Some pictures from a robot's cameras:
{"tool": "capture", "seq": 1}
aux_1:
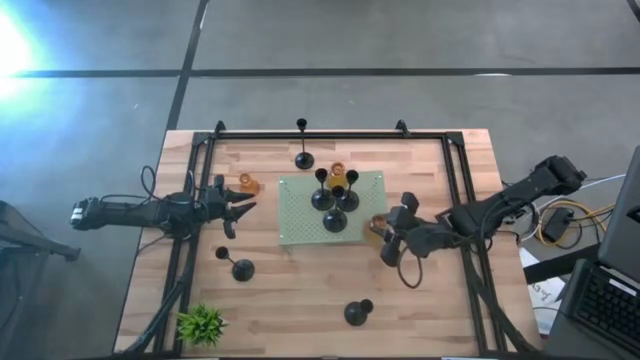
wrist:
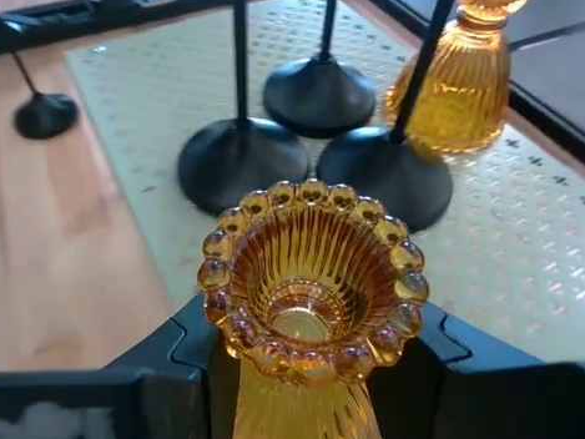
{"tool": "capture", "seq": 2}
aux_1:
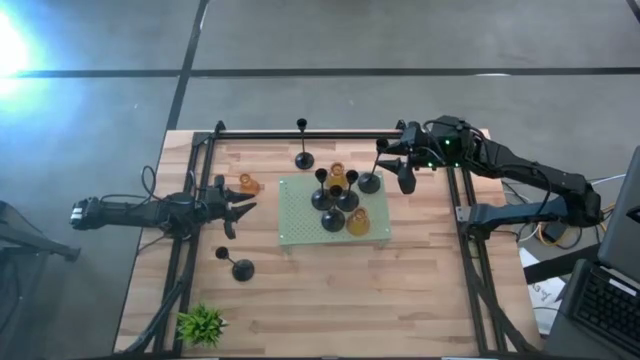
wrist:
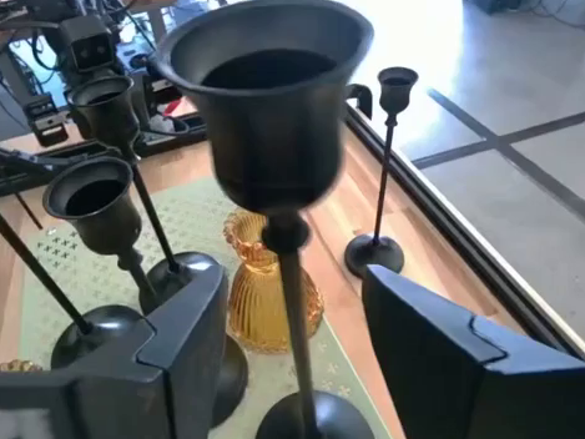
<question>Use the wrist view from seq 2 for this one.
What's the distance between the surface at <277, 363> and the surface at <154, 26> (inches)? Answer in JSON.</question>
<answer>{"result_in": 63.7}</answer>
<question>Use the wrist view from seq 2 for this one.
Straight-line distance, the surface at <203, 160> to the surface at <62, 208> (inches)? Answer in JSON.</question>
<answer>{"result_in": 20.5}</answer>
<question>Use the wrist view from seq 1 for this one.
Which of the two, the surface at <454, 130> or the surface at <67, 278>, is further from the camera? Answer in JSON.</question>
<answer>{"result": "surface at <67, 278>"}</answer>
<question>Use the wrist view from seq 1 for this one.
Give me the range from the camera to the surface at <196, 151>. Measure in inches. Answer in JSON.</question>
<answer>{"result_in": 8.0}</answer>
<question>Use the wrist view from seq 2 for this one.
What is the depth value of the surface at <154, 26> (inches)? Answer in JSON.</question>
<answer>{"result_in": 60.7}</answer>
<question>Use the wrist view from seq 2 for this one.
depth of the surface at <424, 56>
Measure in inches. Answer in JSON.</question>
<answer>{"result_in": 109.6}</answer>
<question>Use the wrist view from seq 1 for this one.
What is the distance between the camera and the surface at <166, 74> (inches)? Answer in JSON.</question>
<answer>{"result_in": 10.4}</answer>
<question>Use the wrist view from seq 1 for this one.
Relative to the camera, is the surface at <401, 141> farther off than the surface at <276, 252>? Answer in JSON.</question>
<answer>{"result": true}</answer>
